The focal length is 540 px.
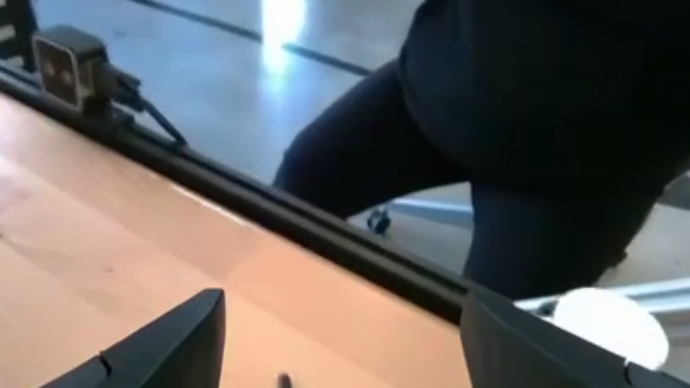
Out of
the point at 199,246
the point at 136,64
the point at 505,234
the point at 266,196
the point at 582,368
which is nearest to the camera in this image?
the point at 582,368

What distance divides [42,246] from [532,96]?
451mm

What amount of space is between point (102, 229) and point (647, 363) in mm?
261

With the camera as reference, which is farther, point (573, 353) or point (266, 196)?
point (266, 196)

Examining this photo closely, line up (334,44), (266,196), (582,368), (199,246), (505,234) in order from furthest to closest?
(334,44) → (505,234) → (266,196) → (199,246) → (582,368)

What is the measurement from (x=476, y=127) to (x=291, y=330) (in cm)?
39.9

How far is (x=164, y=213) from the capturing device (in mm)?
307

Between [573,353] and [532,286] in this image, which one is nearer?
[573,353]

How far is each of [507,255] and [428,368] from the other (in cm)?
42.3

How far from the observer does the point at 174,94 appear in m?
2.051

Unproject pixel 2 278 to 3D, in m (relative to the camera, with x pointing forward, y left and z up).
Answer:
(0.256, 0.174, -0.043)

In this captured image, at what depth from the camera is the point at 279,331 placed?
0.251 meters

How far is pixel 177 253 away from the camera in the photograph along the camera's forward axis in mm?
283

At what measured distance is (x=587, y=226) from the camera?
61.3 cm

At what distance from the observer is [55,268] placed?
0.869 feet

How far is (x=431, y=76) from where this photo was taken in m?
0.621

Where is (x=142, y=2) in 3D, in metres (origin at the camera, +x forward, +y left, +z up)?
(2.768, 1.058, 0.998)

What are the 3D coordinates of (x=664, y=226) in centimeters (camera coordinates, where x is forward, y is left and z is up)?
(160.4, -89.2, -9.4)

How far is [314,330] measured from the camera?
25.4 centimetres

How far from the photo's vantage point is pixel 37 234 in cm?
28.3

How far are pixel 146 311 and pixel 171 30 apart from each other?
2.514 m

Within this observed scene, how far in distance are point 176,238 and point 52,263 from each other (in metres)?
0.065

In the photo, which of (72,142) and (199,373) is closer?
(199,373)
